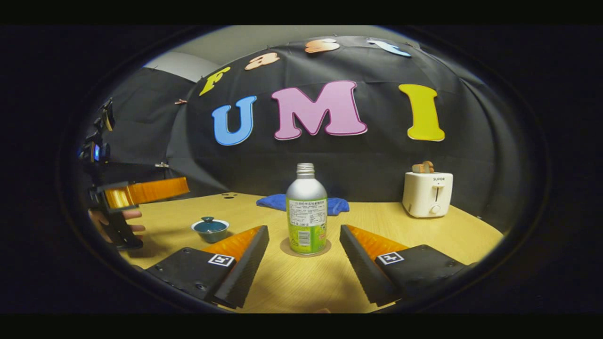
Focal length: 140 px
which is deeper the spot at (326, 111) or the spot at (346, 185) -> The spot at (346, 185)
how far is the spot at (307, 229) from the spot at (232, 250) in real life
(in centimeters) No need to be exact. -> About 13 centimeters
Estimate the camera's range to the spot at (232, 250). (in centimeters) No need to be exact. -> About 9 centimeters
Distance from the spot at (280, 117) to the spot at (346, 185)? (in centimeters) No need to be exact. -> About 43 centimeters
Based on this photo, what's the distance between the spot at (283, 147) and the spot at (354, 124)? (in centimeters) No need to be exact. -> About 31 centimeters
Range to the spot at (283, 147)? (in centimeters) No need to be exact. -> About 60 centimeters
